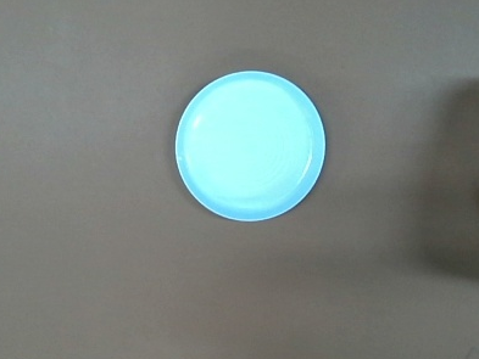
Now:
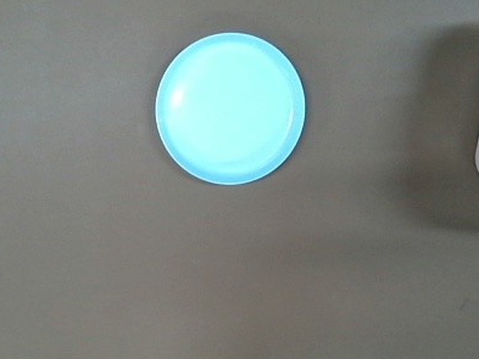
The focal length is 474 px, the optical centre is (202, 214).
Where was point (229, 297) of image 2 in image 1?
[236, 332]
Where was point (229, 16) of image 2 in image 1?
[255, 54]
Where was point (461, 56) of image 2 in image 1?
out of view
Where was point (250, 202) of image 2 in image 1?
[263, 239]
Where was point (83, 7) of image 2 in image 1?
[110, 36]
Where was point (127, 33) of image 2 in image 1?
[152, 64]
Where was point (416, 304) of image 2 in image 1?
[422, 350]
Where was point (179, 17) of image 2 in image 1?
[205, 52]
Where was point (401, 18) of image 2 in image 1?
[424, 68]
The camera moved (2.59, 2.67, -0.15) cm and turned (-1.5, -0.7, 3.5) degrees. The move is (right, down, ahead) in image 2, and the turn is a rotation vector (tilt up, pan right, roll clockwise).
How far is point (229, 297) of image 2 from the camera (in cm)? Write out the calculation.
In image 1: (236, 332)
Lens distortion: small
With the camera's turn undone = (236, 332) rotated by (1.5, 0.7, -3.5) degrees = (248, 317)
Disparity in y = 317 - 297 = 20 px
Pixels from centre = 317 - 214 = 103 px
Depth = (focal length * move down - pixels from centre * move ahead) / disparity = (474 * 2.67 - 103 * (-0.15)) / 20 = (1265.58 - (-15.45)) / 20 = 1281.03 / 20 = 64.1 cm
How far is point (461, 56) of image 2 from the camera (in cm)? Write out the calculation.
In image 1: out of view, so can't triangulate
Estimated depth ~ 58.2 cm
